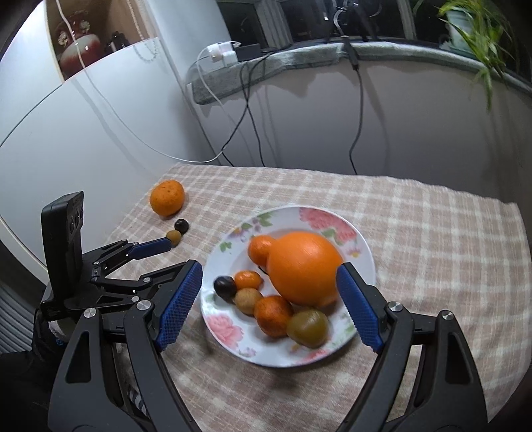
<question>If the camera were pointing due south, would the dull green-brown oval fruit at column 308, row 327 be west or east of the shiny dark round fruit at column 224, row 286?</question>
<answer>West</answer>
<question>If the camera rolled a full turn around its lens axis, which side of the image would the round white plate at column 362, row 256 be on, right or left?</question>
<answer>Right</answer>
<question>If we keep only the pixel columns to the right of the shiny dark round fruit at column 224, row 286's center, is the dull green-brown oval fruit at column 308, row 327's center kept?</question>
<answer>Yes</answer>
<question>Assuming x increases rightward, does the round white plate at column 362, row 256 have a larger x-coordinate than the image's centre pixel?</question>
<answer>Yes</answer>
